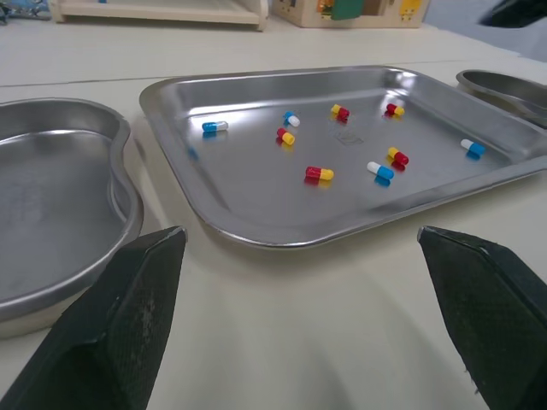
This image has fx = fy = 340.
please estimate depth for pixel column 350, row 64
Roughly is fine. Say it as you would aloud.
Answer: Forty-five centimetres
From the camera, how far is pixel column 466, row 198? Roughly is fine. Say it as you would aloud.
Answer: Twenty-four centimetres
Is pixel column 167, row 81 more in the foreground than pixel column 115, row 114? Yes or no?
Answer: No
